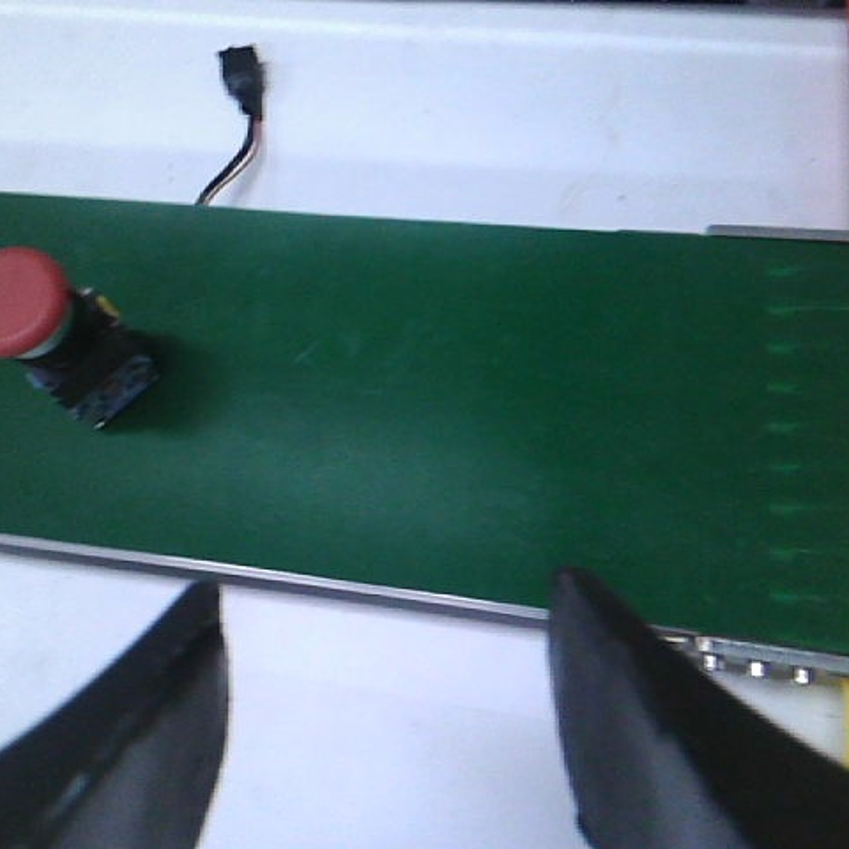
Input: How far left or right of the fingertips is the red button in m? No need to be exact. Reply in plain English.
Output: Probably 0.12 m left.
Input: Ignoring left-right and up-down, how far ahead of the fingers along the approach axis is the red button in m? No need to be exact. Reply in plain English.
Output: 0.18 m or so.
